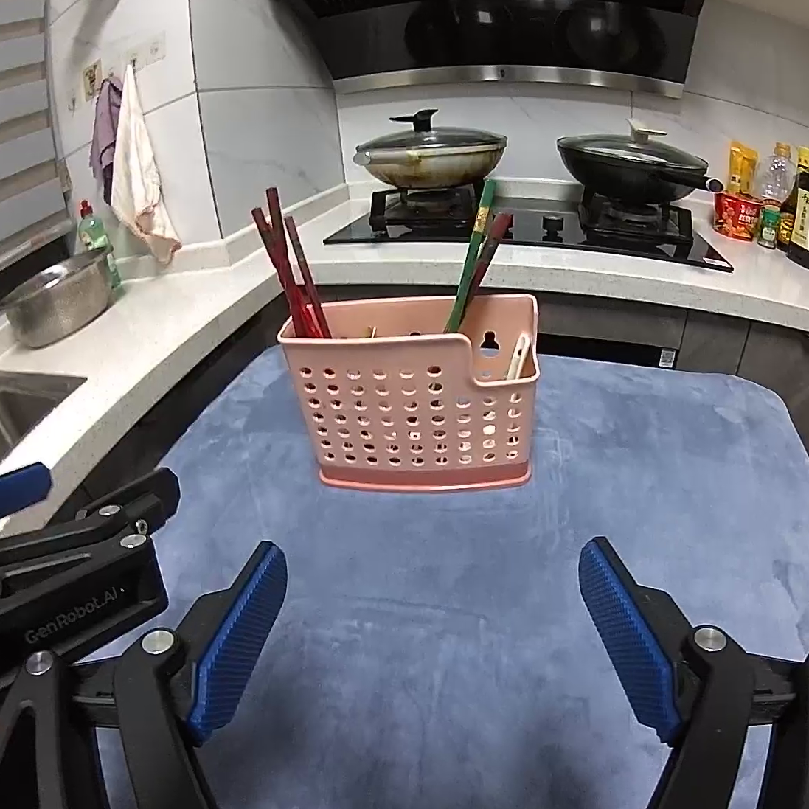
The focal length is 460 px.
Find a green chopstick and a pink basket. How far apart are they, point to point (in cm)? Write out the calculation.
Green chopstick: at (481, 225), depth ≈ 29.0 cm
Pink basket: at (403, 408), depth ≈ 33.4 cm
Gap across the image ≈ 13.6 cm
Depth gap = 33.4 - 29.0 = 4.4 cm
Straight-line distance = √(gap across the image² + depth gap²) = √(13.6² + 4.4²) = 14.3 cm
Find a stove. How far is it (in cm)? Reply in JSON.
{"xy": [657, 231], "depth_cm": 76.6}
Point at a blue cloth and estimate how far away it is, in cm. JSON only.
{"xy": [431, 728], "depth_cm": 23.4}
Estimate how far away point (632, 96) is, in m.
0.844
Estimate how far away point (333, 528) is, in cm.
36.1
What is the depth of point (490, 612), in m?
0.295
